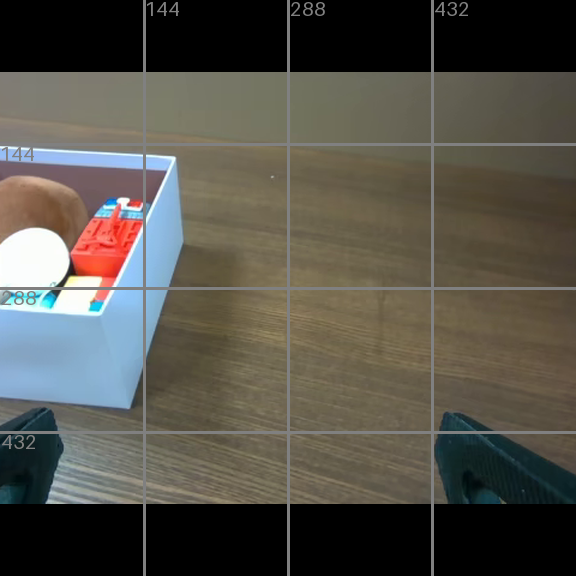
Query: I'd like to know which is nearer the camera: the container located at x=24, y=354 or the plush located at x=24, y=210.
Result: container
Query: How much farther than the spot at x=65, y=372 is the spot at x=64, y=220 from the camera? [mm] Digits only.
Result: 61
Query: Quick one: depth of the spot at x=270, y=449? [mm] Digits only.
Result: 243
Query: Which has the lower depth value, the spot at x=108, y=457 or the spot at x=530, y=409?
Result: spot at x=108, y=457
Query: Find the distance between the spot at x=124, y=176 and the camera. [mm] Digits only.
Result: 330
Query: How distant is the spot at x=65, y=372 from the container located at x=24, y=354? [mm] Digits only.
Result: 25
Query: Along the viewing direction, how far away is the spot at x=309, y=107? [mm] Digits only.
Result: 553
